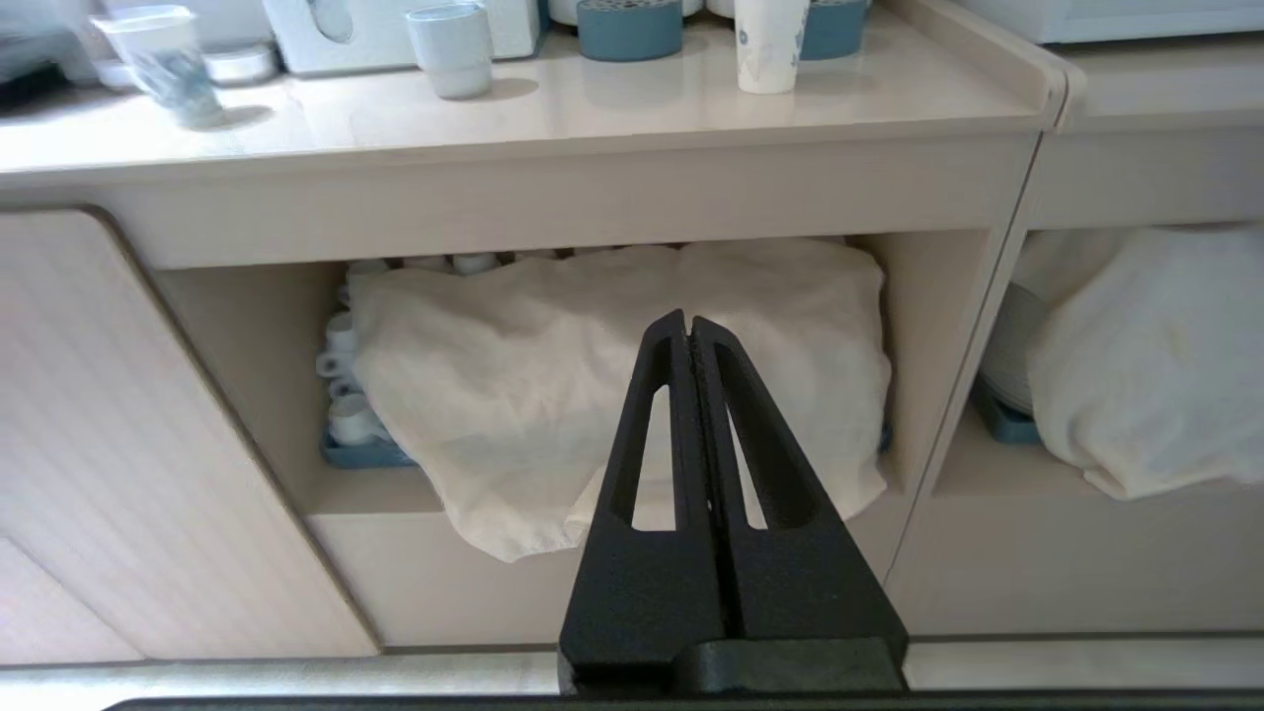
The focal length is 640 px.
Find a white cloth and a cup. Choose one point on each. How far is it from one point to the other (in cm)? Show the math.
White cloth: at (498, 349), depth ≈ 83.1 cm
Cup: at (449, 28), depth ≈ 58.3 cm
Gap in the image plane ≈ 28.9 cm
Depth gap = 83.1 - 58.3 = 24.8 cm
Distance = sqrt(gap in the image plane^2 + depth gap^2) = sqrt(28.9^2 + 24.8^2) = 38.1 cm
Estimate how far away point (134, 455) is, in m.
0.76
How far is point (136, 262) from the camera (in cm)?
60.6
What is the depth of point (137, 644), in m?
1.05
